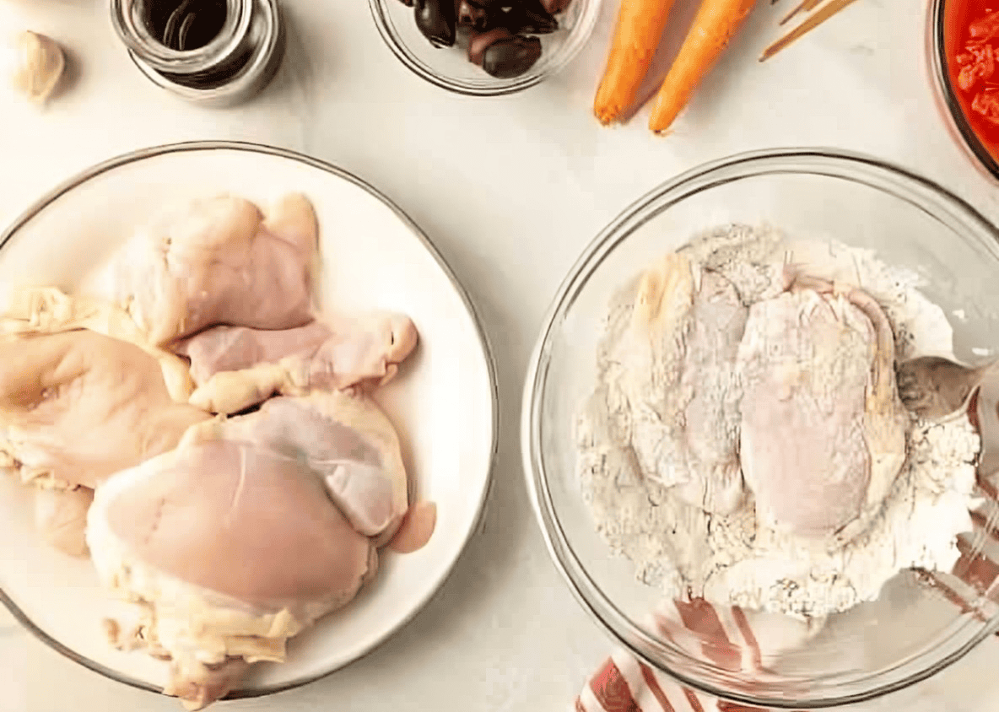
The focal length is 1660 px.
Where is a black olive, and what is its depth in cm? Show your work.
Pixel: (511, 56)
Endpoints: (483, 67), (541, 45)
Size in pixels = sqrt((541 - 483)**2 + (67 - 45)**2) = 62 px
True size ~ 2.6 cm
Distance from the camera = focal length * true size / size in pixels = 1660 * 2.6 / 62 = 69.6 cm
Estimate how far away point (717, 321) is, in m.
0.684
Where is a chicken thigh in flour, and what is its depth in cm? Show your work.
Pixel: (820, 408)
Endpoints: (816, 281), (823, 534)
Size in pixels = sqrt((823 - 816)**2 + (534 - 281)**2) = 253 px
True size ~ 10.3 cm
Distance from the camera = focal length * true size / size in pixels = 1660 * 10.3 / 253 = 67.6 cm
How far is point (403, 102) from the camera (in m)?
0.730
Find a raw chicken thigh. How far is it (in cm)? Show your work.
Pixel: (249, 533)
Endpoints: (114, 638), (390, 423)
Size in pixels = sqrt((390 - 114)**2 + (638 - 423)**2) = 350 px
True size ~ 14.1 cm
Distance from the camera = focal length * true size / size in pixels = 1660 * 14.1 / 350 = 66.9 cm
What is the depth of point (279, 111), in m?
0.730
